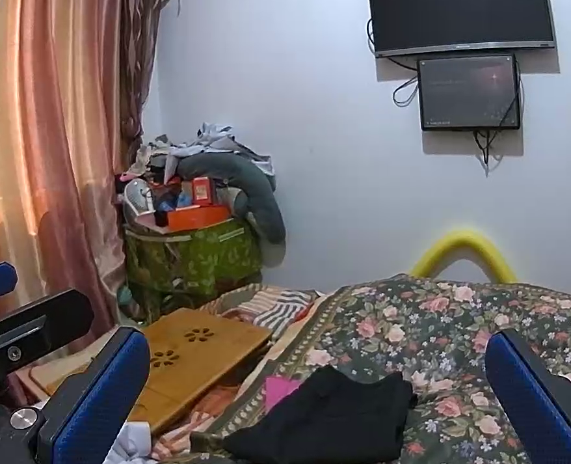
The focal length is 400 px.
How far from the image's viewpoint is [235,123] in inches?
79.37

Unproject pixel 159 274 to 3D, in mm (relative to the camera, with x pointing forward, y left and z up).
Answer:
(1874, 607, -207)

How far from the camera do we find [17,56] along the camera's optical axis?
1401mm

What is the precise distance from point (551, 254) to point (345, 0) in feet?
4.571

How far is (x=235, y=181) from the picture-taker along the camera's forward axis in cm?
184.3

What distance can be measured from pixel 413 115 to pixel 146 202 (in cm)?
133.8

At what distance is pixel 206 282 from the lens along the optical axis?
5.689 ft

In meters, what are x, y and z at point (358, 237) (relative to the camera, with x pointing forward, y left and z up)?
(1.811, -0.331, -0.027)

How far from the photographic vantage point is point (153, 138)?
227.5 cm

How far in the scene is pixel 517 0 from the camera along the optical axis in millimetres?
1133

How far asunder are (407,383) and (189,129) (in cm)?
192.3

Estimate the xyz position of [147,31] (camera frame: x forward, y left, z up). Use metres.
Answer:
(2.016, 0.808, 1.135)

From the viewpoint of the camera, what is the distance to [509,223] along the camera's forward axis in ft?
4.714

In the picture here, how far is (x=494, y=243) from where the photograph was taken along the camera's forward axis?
1.489m

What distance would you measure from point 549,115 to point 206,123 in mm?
1683

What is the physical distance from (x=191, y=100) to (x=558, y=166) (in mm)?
1861

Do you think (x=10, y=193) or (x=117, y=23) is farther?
(x=117, y=23)

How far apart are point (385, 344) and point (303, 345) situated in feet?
0.587

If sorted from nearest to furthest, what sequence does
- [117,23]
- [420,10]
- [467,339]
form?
[467,339], [420,10], [117,23]

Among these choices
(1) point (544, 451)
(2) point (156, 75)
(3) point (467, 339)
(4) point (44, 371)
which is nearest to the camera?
(1) point (544, 451)

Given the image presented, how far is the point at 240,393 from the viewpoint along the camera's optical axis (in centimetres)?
73.7

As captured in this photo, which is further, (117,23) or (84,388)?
(117,23)

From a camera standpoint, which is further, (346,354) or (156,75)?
(156,75)
